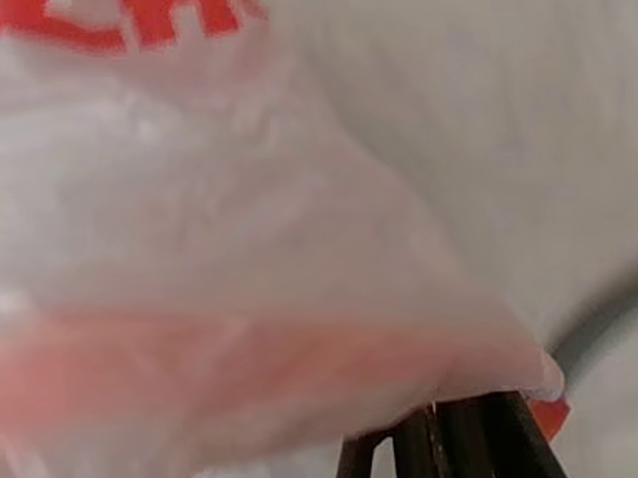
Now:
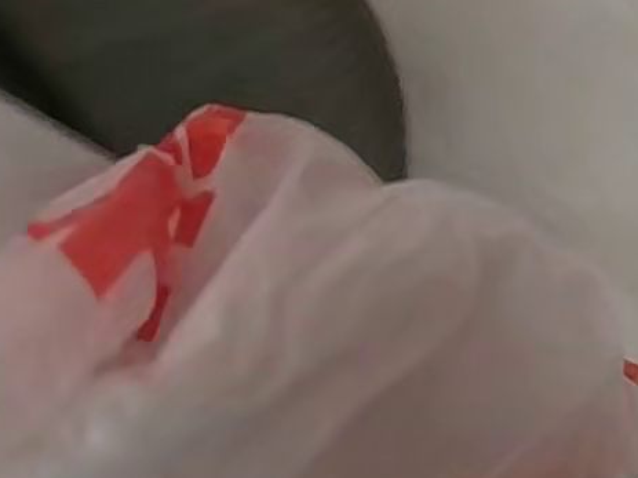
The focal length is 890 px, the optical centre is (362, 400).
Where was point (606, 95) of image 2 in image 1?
[425, 206]
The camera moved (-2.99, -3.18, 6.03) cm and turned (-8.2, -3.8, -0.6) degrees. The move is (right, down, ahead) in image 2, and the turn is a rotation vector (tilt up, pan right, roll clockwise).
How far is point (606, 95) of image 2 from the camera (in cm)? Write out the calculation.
Match in image 1: (425, 206)
Lens distortion: small
With the camera's turn undone = (425, 206) rotated by (8.2, 3.8, 0.6) degrees = (492, 66)
Disparity in x = 492 − 606 = -114 px
Pixels from centre = 492 − 362 = 130 px
Depth = (focal length × move right − pixels from centre × move ahead) ÷ disparity = (890 × (-2.99) − 130 × 6.03) ÷ (-114) = (-2661.1 − 783.9) ÷ (-114) = -3445 ÷ (-114) = 30.2 cm
